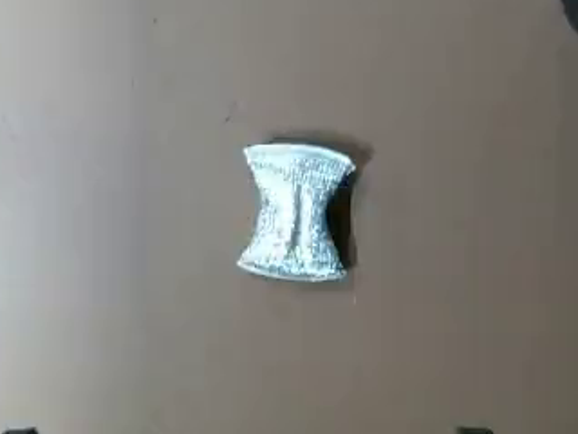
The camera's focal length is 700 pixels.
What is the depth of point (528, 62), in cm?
58.8
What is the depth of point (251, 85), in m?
0.593
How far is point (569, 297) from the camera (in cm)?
62.2
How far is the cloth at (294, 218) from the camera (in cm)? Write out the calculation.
Physical size ≈ 11.4 cm
Edge pixels: (290, 278), (300, 145)
Size in pixels = √((300 - 290)² + (278 - 145)²) = 133 px
Distance from the camera = focal length · physical size / size in pixels = 700 · 11.4 / 133 = 60.0 cm
